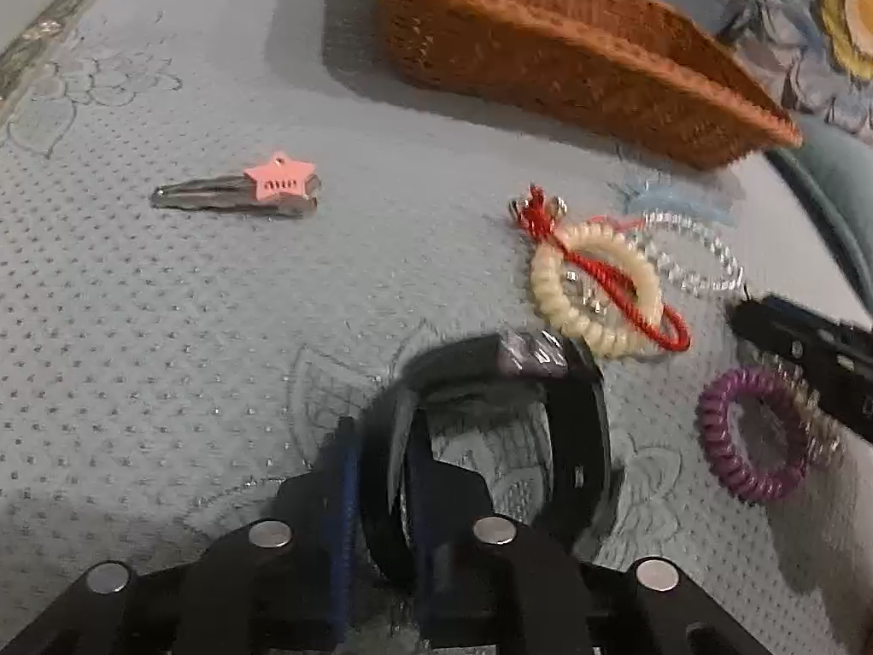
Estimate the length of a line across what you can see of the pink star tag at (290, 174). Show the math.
Actual size ≈ 2.1 cm
Edge pixels: (251, 179), (313, 172)
Size in the image = √((313 - 251)² + (179 - 172)²) = 62 px
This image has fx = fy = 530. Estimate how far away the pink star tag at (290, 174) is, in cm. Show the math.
Depth = focal length · actual size / size in the image = 530 · 2.1 / 62 = 18.0 cm
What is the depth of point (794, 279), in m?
0.252
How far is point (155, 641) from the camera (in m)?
0.063
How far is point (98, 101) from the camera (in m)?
0.192
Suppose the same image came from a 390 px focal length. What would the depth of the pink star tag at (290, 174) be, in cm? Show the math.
Depth = focal length · actual size / size in the image = 390 · 2.1 / 62 = 13.2 cm
